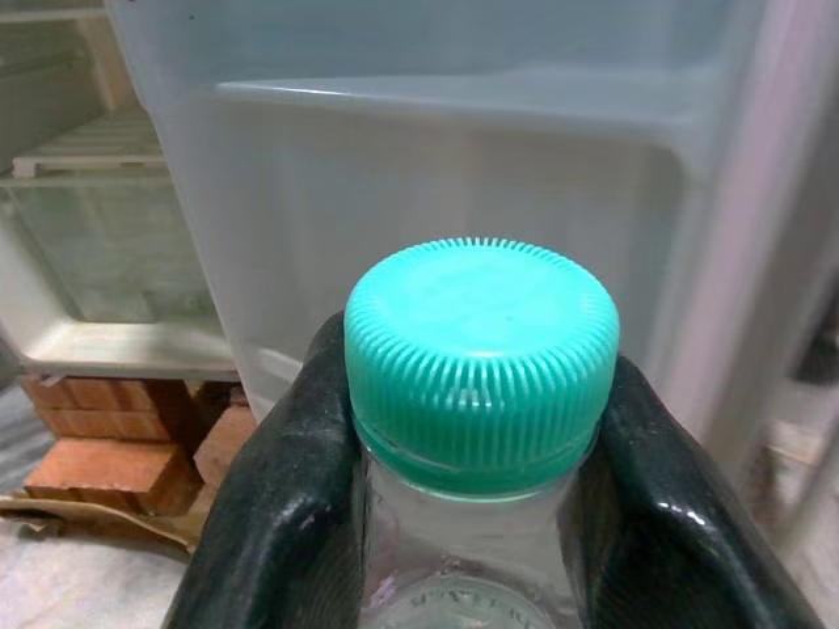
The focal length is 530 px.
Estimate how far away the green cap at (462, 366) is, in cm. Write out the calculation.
Physical size ≈ 3.3 cm
Edge pixels: (346, 366), (614, 366)
Size in the image = 614 - 346 = 268 px
Distance from the camera = focal length × physical size / size in the image = 530 × 3.3 / 268 = 6.5 cm
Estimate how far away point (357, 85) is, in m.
0.294
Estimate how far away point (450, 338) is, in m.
0.060
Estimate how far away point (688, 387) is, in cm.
26.7
